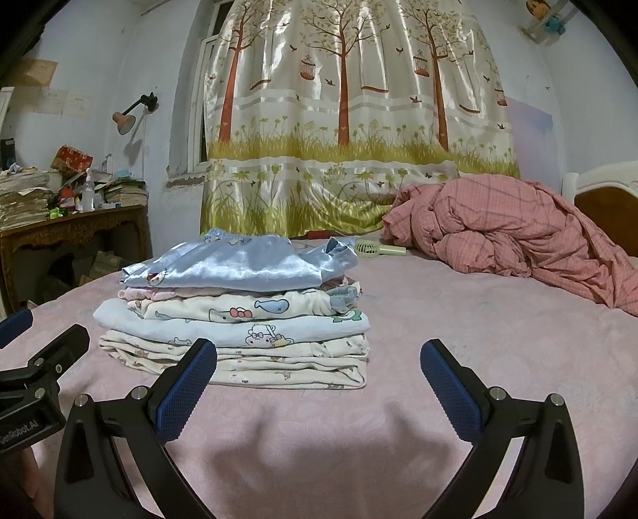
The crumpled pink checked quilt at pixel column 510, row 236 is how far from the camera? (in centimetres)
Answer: 55.6 cm
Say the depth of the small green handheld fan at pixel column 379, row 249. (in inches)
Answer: 29.7 in
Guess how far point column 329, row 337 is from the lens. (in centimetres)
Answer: 23.4 cm
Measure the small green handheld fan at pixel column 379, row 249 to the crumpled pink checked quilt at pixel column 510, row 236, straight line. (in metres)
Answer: 0.422 m
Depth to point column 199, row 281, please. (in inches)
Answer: 9.1 in
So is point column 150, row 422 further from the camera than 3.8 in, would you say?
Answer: No
